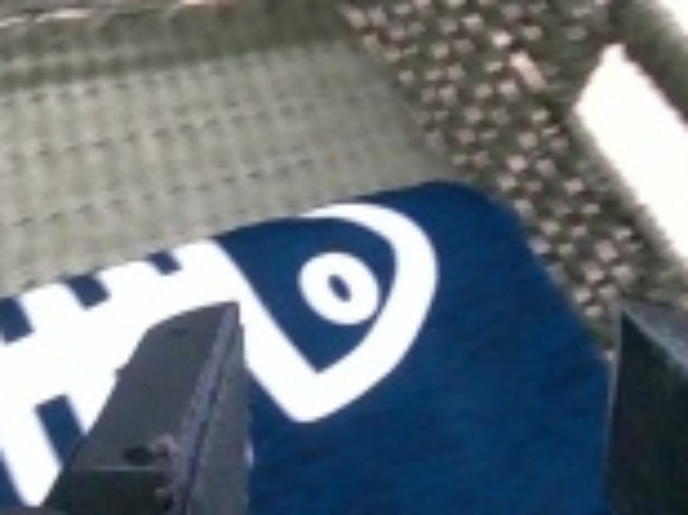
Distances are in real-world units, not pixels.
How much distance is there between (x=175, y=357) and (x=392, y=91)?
298mm

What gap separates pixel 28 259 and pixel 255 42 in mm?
134

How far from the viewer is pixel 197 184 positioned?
33.3 centimetres

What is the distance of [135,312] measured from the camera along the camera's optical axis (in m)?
0.23

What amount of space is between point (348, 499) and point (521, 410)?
5.4 cm

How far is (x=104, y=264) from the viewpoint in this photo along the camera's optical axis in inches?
11.98

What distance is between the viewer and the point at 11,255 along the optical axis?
301 mm

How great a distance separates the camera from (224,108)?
0.36 metres

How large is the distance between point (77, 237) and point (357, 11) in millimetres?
153

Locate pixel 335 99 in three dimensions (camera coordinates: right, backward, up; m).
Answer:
(-0.004, -0.371, 0.059)

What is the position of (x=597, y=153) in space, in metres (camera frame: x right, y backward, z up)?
(0.072, -0.277, 0.029)

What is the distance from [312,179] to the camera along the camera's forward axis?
1.125 ft

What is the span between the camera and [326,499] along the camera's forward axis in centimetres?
21.2

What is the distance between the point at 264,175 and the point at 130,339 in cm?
12.5

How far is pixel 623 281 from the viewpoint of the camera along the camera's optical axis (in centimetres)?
27.7

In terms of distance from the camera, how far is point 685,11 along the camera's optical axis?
465mm

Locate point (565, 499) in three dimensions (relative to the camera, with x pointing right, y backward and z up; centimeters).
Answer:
(5.2, -22.1, -5.7)

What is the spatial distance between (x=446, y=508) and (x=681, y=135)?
9.84 inches
